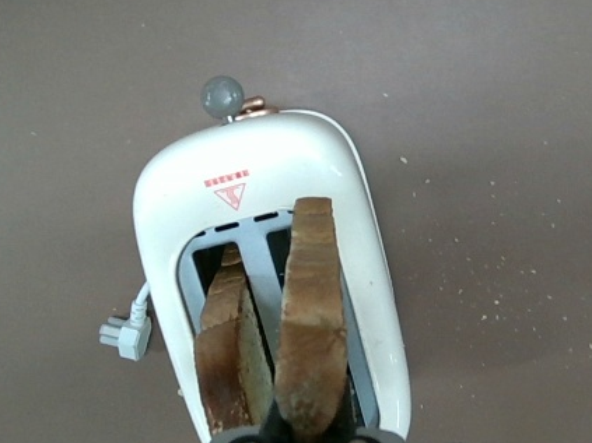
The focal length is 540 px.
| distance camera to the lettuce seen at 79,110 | Not in the image |
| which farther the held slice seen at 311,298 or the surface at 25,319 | The surface at 25,319 |
